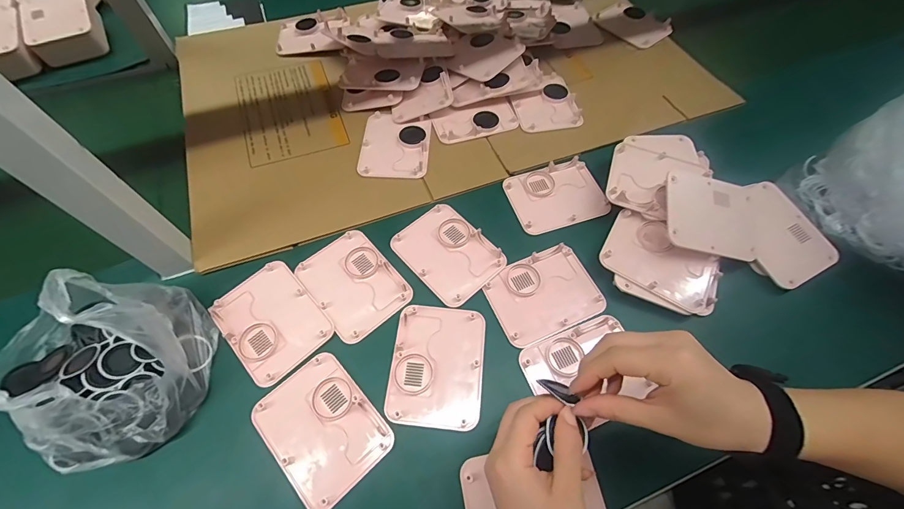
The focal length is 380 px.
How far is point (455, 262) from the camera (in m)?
0.469
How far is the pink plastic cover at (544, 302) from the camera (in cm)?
45.1
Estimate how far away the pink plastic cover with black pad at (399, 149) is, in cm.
55.5
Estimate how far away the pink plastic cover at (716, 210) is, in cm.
45.9
